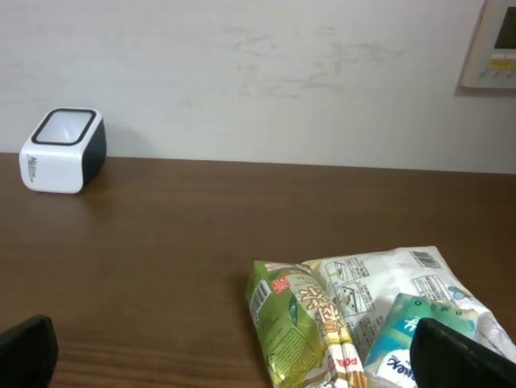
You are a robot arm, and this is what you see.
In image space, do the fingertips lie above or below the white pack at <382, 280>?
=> Below
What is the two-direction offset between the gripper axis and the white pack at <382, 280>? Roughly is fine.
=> Right: 12 cm / down: 11 cm
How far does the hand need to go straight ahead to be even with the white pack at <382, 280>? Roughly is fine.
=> 18 cm
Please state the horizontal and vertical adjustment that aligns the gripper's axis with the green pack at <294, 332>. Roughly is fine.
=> Right: 4 cm / down: 12 cm
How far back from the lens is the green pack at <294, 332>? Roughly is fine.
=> 26 cm
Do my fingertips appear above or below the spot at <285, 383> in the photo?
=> Above
